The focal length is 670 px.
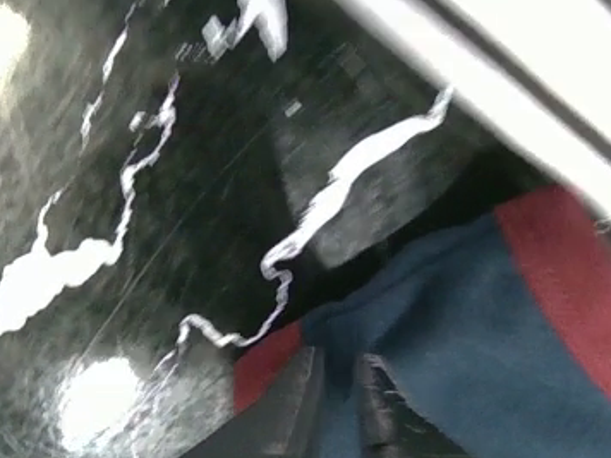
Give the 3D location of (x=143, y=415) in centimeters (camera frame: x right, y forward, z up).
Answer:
(-3.8, 15.5, -4.4)

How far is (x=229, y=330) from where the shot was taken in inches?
6.02

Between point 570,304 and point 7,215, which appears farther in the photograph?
point 570,304

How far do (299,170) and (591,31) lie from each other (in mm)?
63

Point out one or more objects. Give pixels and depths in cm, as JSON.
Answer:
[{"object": "cloth", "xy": [483, 359], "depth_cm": 16.0}]

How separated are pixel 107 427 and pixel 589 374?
118 millimetres

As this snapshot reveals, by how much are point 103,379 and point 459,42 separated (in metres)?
0.103

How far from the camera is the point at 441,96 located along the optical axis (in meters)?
0.148

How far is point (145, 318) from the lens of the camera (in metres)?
0.148

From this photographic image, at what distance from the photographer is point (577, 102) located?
0.405 ft

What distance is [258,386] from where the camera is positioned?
0.113 meters

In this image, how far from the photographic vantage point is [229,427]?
0.094m

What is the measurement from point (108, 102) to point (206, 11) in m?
0.026

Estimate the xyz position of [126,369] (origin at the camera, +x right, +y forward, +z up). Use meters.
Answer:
(-0.040, 0.150, -0.032)

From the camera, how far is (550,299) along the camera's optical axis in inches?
6.09

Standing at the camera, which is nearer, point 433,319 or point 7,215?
point 7,215

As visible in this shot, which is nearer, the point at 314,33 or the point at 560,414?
the point at 314,33

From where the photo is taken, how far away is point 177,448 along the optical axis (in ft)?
0.284
